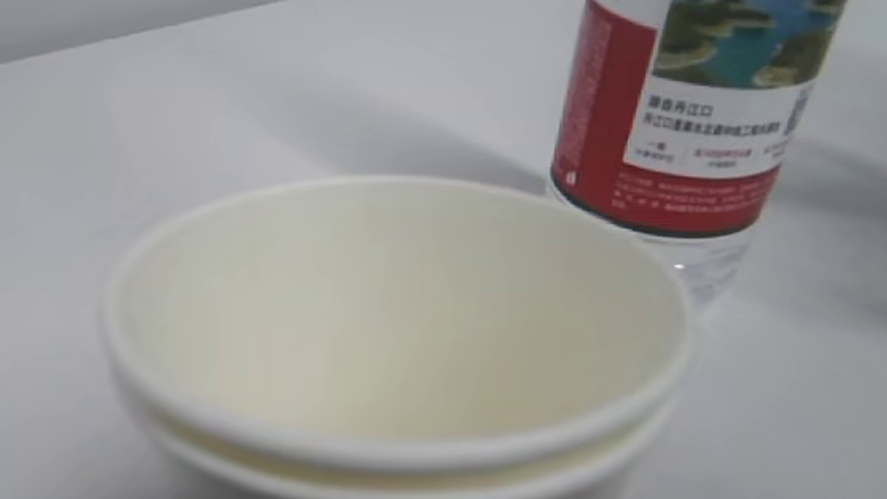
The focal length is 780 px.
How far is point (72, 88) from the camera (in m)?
0.36
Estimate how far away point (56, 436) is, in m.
0.19
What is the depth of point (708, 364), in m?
0.23
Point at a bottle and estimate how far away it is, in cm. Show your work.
Location: (693, 78)
Endpoints: (573, 68), (786, 150)
Size in pixels = sqrt((786 - 573)^2 + (150 - 68)^2) = 228 px
Actual size ≈ 5.5 cm
Depth = focal length * actual size / size in pixels = 780 * 5.5 / 228 = 18.8 cm
